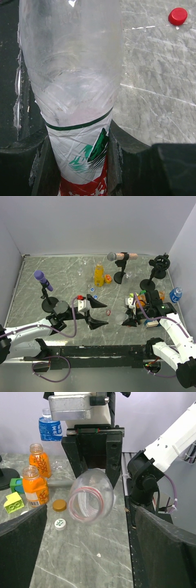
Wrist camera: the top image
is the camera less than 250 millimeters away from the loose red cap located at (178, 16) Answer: no
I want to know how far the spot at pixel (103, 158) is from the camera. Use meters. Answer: 0.089 meters
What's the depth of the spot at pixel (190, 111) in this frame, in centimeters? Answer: 28.9 centimeters
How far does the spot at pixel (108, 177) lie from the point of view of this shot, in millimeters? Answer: 90 millimeters
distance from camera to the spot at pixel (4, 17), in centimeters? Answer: 34.4 centimeters
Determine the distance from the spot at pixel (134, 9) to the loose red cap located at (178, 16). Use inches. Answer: 3.4 inches
